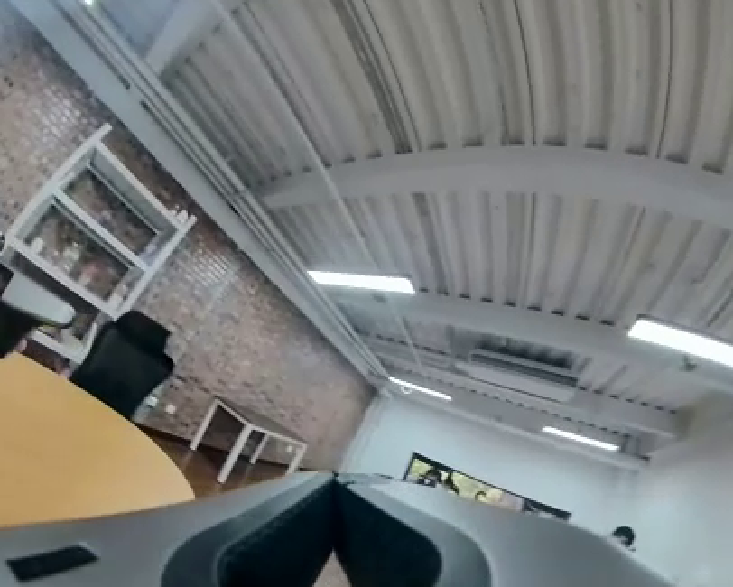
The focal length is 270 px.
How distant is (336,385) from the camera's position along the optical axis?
4723mm

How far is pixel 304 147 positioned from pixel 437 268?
165.4 centimetres

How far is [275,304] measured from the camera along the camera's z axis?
338.6cm

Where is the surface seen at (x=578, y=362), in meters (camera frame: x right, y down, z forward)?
(2.533, 0.711, 2.793)

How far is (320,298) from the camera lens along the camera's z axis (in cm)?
357.8

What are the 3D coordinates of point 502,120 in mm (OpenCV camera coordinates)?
(785, -1003, 1417)

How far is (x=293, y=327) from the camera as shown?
369.5cm

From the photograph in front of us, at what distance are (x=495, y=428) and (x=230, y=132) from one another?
5.792 metres

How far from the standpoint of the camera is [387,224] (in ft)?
8.393

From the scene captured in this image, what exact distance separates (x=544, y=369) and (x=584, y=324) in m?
0.896

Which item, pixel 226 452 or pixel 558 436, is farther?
pixel 558 436

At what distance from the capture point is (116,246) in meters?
1.378

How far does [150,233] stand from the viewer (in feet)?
6.684

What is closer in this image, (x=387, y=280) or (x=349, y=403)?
(x=387, y=280)

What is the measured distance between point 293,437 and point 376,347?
224.7cm

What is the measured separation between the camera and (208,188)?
2470 millimetres

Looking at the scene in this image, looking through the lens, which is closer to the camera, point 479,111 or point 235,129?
point 479,111
